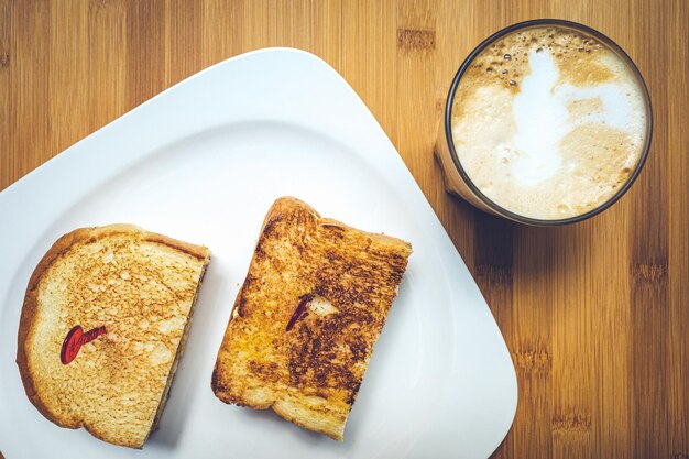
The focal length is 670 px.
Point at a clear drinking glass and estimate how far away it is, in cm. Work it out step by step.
Location: (455, 164)
Opposite edges: (446, 182), (635, 65)
Apparent size = √((635 − 446)² + (182 − 65)²) = 222 px
Actual size ≈ 9.8 cm
Distance from the camera = focal length × actual size ÷ apparent size = 670 × 9.8 ÷ 222 = 29.6 cm
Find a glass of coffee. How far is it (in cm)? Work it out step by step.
Location: (544, 124)
Opposite edges: (445, 173), (641, 76)
Apparent size = √((641 − 445)² + (173 − 76)²) = 219 px
Actual size ≈ 9.4 cm
Distance from the camera = focal length × actual size ÷ apparent size = 670 × 9.4 ÷ 219 = 28.8 cm
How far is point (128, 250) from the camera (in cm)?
33.5
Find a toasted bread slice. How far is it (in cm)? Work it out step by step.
Location: (308, 318)
Opposite edges: (275, 411), (341, 223)
Apparent size = √((341 − 275)² + (411 − 223)²) = 199 px
Actual size ≈ 9.7 cm
Distance from the camera = focal length × actual size ÷ apparent size = 670 × 9.7 ÷ 199 = 32.7 cm
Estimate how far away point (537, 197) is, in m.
0.292
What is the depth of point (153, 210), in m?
0.347
